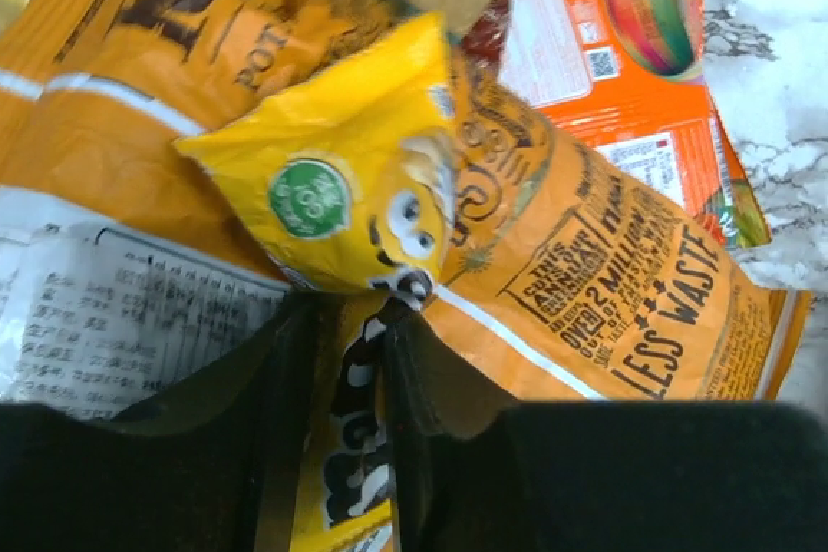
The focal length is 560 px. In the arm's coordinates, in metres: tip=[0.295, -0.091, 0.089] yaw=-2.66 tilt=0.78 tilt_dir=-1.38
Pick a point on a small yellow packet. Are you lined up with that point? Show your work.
Small yellow packet: pixel (335, 174)
Where the gripper would land if lowered straight down: (346, 305)
Gap right in the image ≈ -0.010 m
Gap up in the image ≈ 0.035 m
Image right, in the arm's axes = (cos(yaw), sin(yaw)) = (cos(-2.66), sin(-2.66)) = (-0.886, -0.463)
Image up, in the arm's axes = (-sin(yaw), cos(yaw)) = (0.463, -0.886)
Move = gap right * image right + gap up * image up = -0.010 * (-0.886, -0.463) + 0.035 * (0.463, -0.886) = (0.025, -0.026) m
Goal = tip + move = (0.295, -0.091) + (0.025, -0.026) = (0.320, -0.117) m
Length of the move = sqrt(0.025^2 + (-0.026)^2) = 0.036 m
Lined up (within 0.02 m)? 0.036 >= 0.02, so no
